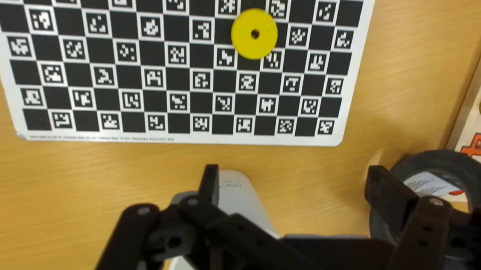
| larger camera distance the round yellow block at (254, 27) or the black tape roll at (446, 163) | black tape roll |
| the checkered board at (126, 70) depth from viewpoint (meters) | 0.23 |
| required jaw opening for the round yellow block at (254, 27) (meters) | 0.04 |
